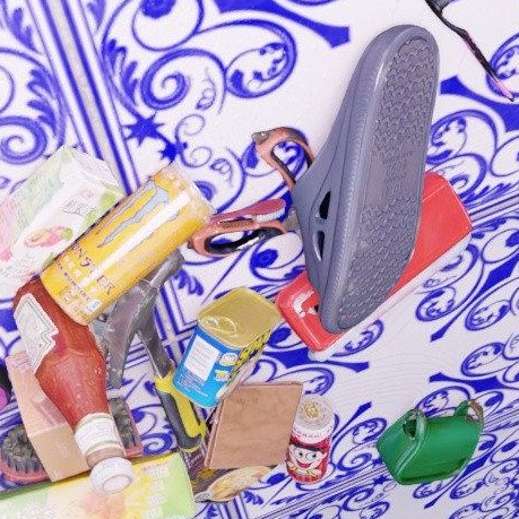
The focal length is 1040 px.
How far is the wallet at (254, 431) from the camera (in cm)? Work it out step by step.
Endpoints: (204, 467), (302, 384)
True size ≈ 14.3 cm
Size in the image = √((302 − 204)² + (467 − 384)²) = 128 px
Depth = focal length × true size ÷ size in the image = 1040 × 14.3 ÷ 128 = 116.2 cm
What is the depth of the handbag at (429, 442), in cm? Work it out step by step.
Endpoints: (375, 447), (483, 427)
True size ≈ 14.6 cm
Size in the image = √((483 − 375)² + (447 − 427)²) = 110 px
Depth = focal length × true size ÷ size in the image = 1040 × 14.6 ÷ 110 = 138.0 cm
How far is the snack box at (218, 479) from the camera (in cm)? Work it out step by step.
Endpoints: (185, 467), (270, 467)
True size ≈ 10.0 cm
Size in the image = 270 − 185 = 85 px
Depth = focal length × true size ÷ size in the image = 1040 × 10.0 ÷ 85 = 122.4 cm
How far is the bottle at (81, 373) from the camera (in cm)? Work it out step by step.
Endpoints: (27, 282), (128, 485)
True size ≈ 18.7 cm
Size in the image = √((128 − 27)² + (485 − 282)²) = 227 px
Depth = focal length × true size ÷ size in the image = 1040 × 18.7 ÷ 227 = 85.7 cm
